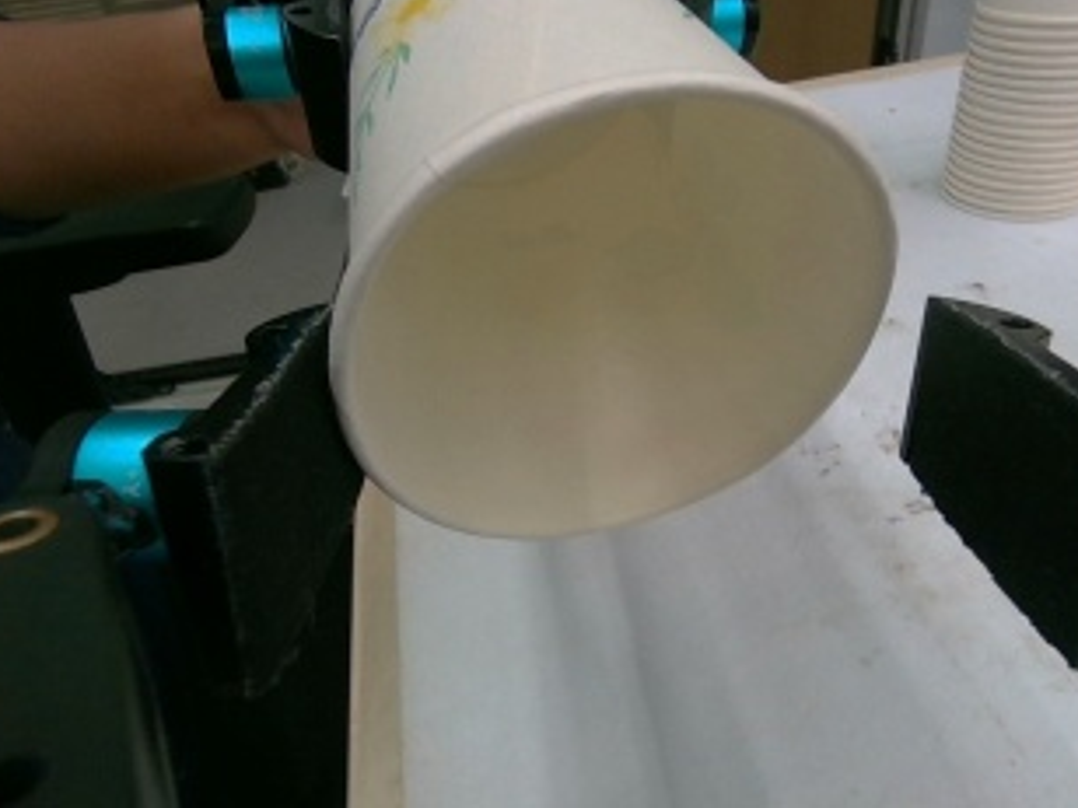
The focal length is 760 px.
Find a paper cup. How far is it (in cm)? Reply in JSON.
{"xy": [547, 110], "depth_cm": 7.7}
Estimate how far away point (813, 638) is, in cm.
20.3
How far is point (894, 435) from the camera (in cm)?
26.2
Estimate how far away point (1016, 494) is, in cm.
9.1
